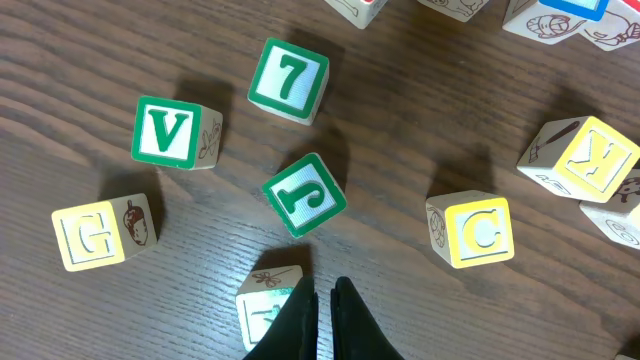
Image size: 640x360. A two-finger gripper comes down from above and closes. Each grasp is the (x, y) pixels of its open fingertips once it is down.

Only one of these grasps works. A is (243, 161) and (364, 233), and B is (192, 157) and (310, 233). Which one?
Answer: A

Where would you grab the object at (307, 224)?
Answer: [[266, 217], [350, 163]]

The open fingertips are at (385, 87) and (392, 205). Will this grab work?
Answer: No

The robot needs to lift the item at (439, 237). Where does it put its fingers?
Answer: [[391, 236], [526, 204]]

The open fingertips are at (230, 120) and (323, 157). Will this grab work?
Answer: No

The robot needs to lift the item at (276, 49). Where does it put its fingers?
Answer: [[246, 73], [341, 107]]

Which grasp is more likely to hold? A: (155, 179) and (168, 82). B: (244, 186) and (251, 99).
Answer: A

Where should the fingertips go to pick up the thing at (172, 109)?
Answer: [[176, 183], [200, 87]]

